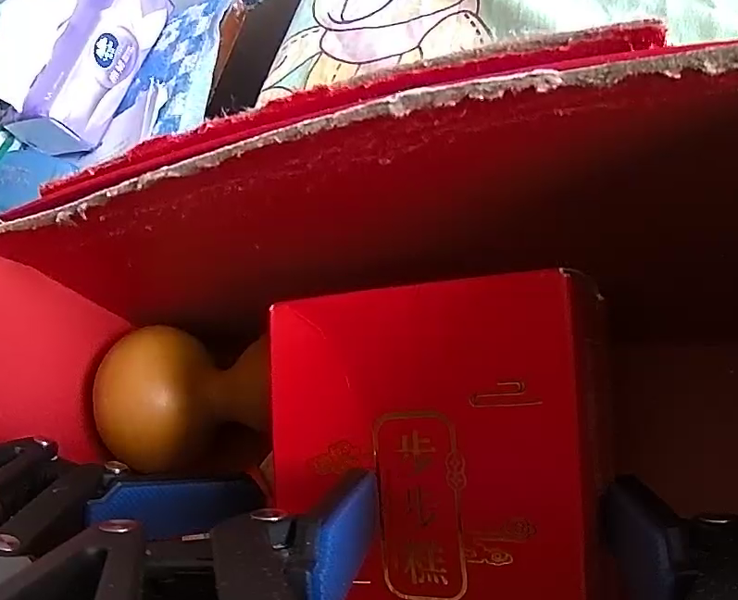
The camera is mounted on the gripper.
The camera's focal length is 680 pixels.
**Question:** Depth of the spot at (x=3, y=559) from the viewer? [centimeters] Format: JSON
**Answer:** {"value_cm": 12.3}

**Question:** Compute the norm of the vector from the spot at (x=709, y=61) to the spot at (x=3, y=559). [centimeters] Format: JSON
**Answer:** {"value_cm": 16.3}

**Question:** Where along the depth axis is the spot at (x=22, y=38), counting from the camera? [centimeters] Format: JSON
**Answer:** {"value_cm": 49.8}

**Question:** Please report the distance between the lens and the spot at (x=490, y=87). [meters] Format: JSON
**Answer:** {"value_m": 0.117}

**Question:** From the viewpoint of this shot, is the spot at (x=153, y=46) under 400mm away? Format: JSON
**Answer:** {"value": false}

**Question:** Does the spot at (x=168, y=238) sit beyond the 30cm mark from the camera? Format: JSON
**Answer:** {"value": false}

